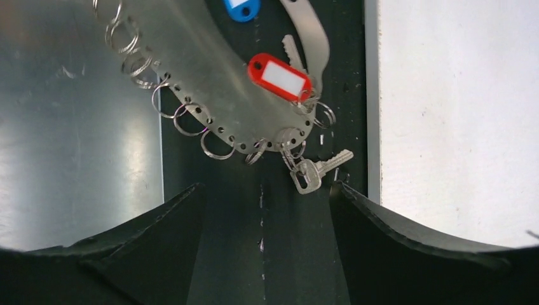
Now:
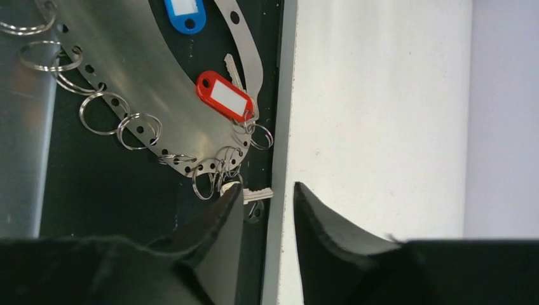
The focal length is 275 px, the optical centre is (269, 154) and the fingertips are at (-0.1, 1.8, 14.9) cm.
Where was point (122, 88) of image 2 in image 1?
[182, 77]
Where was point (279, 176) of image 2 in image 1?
[374, 142]
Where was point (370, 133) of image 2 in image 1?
[515, 78]
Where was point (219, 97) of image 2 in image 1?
[272, 79]
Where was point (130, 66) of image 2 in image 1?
[188, 57]
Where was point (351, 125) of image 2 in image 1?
[477, 73]
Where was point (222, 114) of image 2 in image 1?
[278, 95]
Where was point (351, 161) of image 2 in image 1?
[483, 117]
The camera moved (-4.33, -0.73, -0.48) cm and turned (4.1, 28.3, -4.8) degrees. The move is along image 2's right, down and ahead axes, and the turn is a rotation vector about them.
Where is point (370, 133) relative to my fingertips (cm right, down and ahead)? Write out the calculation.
Same point in image 1: (515, 78)
Lens distortion: small
Corrected for the turn = (515, 78) rotated by (-4.1, -28.3, 4.8) degrees = (337, 125)
Shift in x = 337 - 370 = -33 px
Pixels from centre = 337 - 269 = 68 px
Depth = (focal length * move right - pixels from centre * move ahead) / shift = (275 * (-4.33) - 68 * (-0.48)) / (-33) = (-1190.75 - (-32.64)) / (-33) = -1158.11 / (-33) = 35.1 cm
Right of the camera = (x - centre x) * depth / focal length = (370 - 269) * 35.1 / 275 = 12.9 cm
Down from the camera = (y - centre y) * depth / focal length = (133 - 154) * 35.1 / 275 = -2.7 cm
Offset = (right, down, depth) - fingertips = (12.9, -2.7, 35.1) - (-0.1, 1.8, 14.9) = (13.0, -4.5, 20.2) cm
Would the fingertips close on that exact spot? no
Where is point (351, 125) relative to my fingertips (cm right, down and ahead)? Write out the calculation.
Same point in image 1: (477, 73)
Lens distortion: small
Corrected for the turn = (477, 73) rotated by (-4.1, -28.3, 4.8) degrees = (314, 117)
Shift in x = 314 - 351 = -37 px
Pixels from centre = 314 - 269 = 45 px
Depth = (focal length * move right - pixels from centre * move ahead) / shift = (275 * (-4.33) - 45 * (-0.48)) / (-37) = (-1190.75 - (-21.6)) / (-37) = -1169.15 / (-37) = 31.6 cm
Right of the camera = (x - centre x) * depth / focal length = (351 - 269) * 31.6 / 275 = 9.4 cm
Down from the camera = (y - centre y) * depth / focal length = (125 - 154) * 31.6 / 275 = -3.3 cm
Offset = (right, down, depth) - fingertips = (9.4, -3.3, 31.6) - (-0.1, 1.8, 14.9) = (9.5, -5.1, 16.7) cm
Would the fingertips close on that exact spot? no
